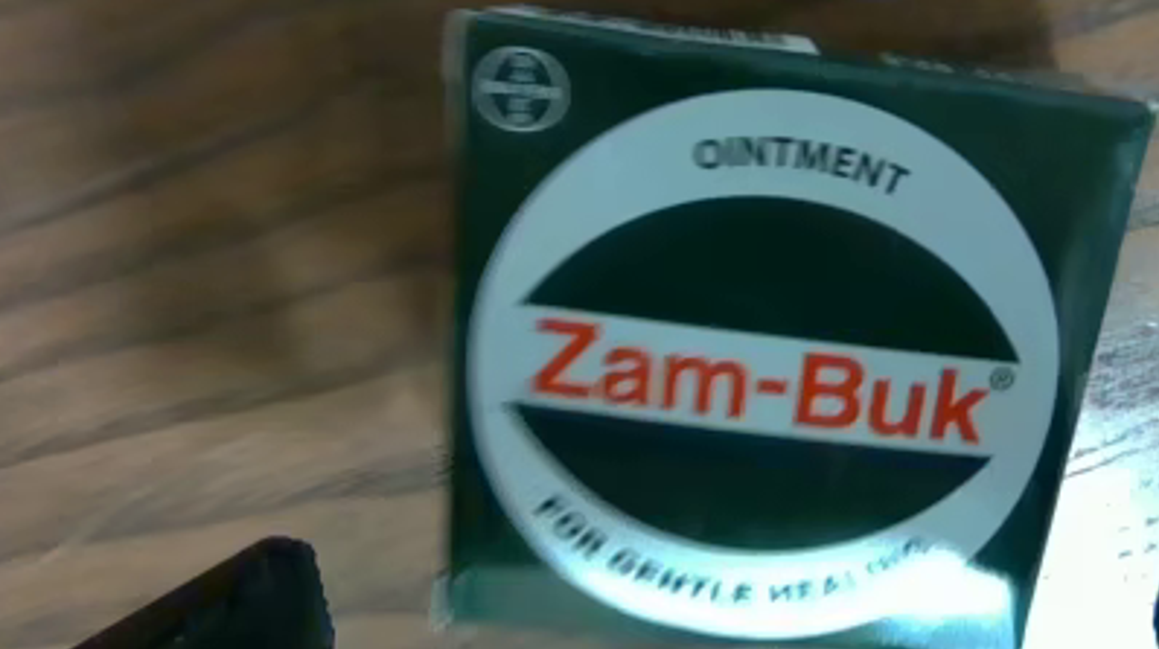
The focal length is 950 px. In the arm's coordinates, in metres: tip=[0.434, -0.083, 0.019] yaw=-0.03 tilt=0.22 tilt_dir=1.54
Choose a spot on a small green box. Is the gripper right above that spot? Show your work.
Small green box: at (790, 234)
Spot straight below the gripper: (709, 584)
Offset right in the image ~ 0.007 m
Offset up in the image ~ 0.037 m
Image right, in the arm's axes = (cos(yaw), sin(yaw)) = (cos(-0.03), sin(-0.03)) = (1.000, -0.030)
Image up, in the arm's axes = (-sin(yaw), cos(yaw)) = (0.030, 1.000)
Move = offset right * image right + offset up * image up = 0.007 * (1.000, -0.030) + 0.037 * (0.030, 1.000) = (0.008, 0.037) m
New position = tip + move = (0.434, -0.083) + (0.008, 0.037) = (0.442, -0.046) m
Length of the move = sqrt(0.008**2 + 0.037**2) = 0.038 m
Lined up (within 0.02 m)? 0.038 >= 0.02, so no
